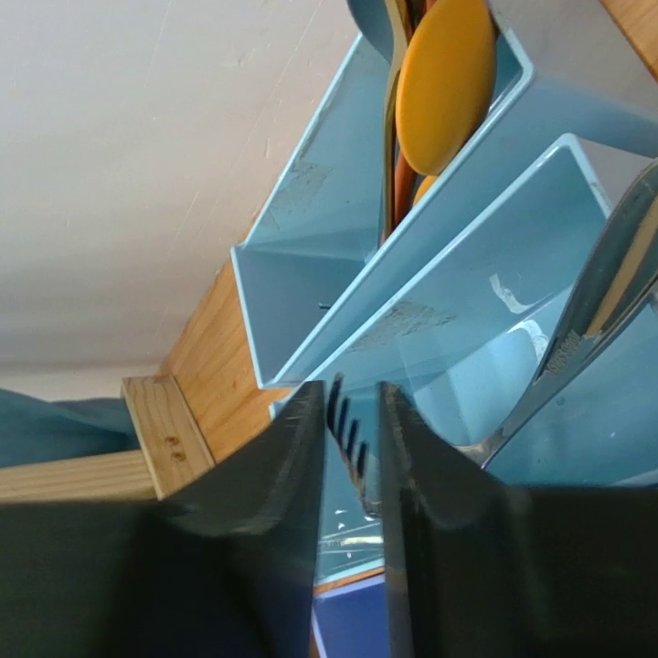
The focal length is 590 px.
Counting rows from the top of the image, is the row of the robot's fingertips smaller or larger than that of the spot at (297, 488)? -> smaller
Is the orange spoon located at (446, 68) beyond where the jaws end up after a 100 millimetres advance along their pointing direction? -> no
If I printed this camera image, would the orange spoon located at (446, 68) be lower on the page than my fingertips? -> no
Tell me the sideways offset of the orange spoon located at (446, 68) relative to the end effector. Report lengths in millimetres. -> right by 23 millimetres
